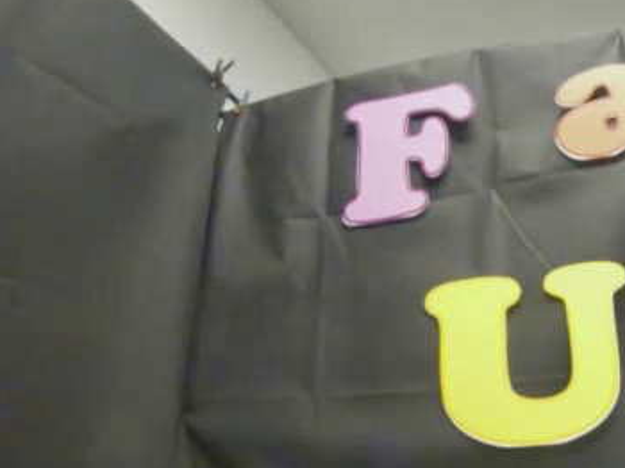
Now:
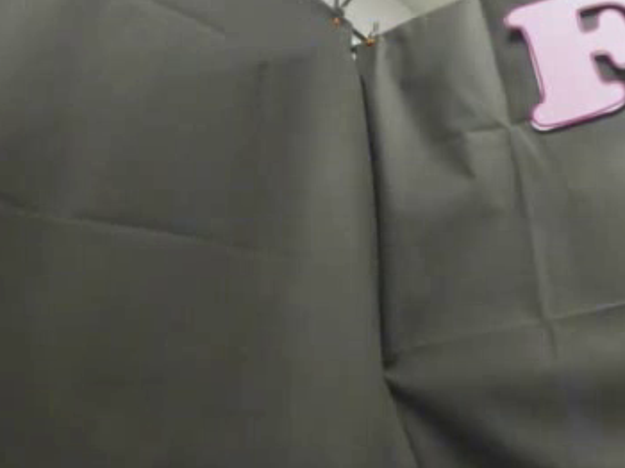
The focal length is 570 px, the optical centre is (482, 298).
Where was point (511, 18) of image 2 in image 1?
[352, 112]
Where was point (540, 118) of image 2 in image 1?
[349, 214]
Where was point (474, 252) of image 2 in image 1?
[268, 328]
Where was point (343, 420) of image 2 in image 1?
[137, 455]
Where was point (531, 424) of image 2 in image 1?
out of view
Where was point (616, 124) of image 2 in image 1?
[412, 228]
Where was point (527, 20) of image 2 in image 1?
[364, 117]
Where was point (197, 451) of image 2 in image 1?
[15, 463]
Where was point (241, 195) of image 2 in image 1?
[82, 258]
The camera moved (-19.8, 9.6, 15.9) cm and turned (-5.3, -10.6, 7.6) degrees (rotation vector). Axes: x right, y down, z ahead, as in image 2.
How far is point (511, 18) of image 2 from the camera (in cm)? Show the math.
Same point in image 1: (352, 112)
Lens distortion: too large to triangulate
Estimated depth ≈ 111.0 cm
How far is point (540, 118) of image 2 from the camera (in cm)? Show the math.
Same point in image 1: (349, 214)
Lens distortion: too large to triangulate
Estimated depth ≈ 101.5 cm
